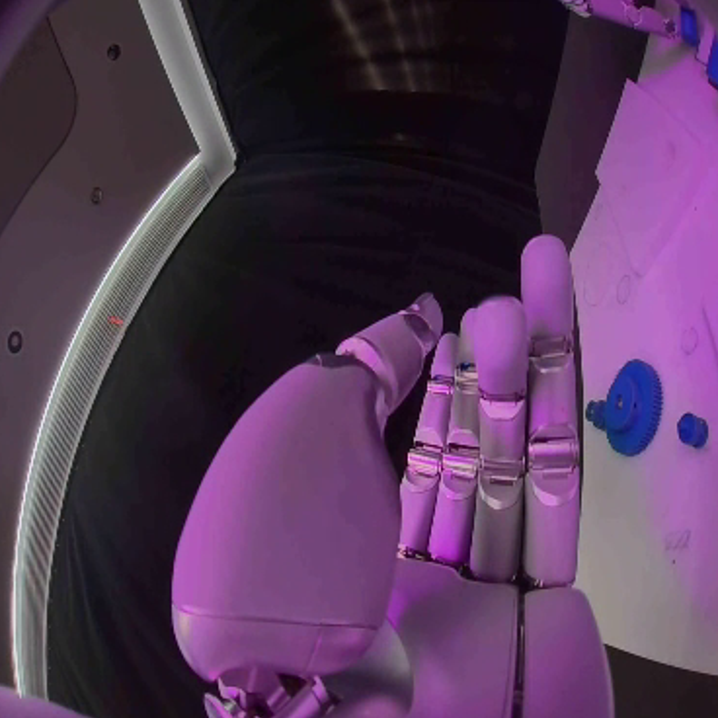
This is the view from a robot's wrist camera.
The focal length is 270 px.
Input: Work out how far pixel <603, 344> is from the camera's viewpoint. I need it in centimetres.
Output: 19.3 centimeters.
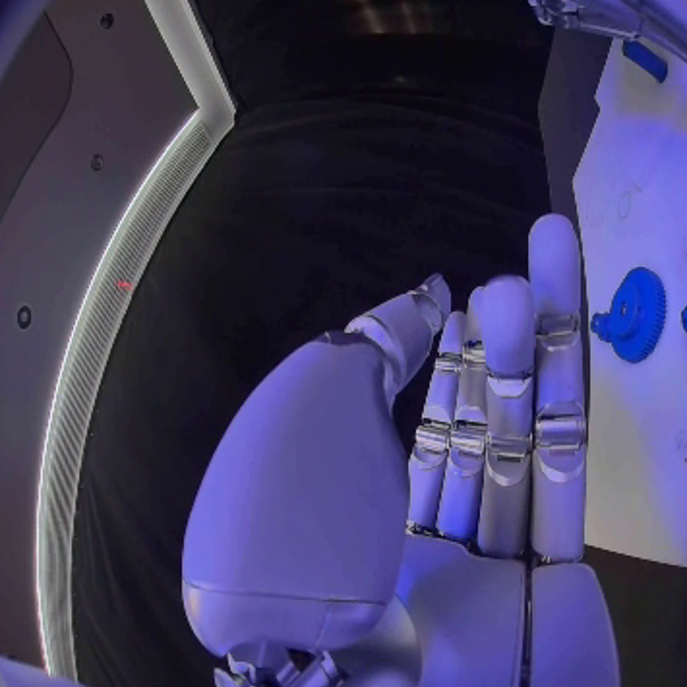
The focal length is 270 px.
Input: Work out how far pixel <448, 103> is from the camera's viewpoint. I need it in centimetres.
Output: 99.5 centimeters.
